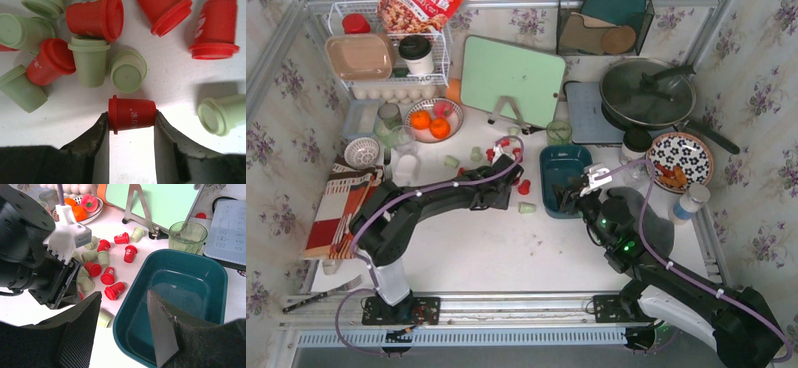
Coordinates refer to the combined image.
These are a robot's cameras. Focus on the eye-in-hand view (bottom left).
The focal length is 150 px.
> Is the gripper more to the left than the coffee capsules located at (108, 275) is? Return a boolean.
false
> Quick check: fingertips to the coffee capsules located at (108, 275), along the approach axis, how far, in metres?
0.155 metres
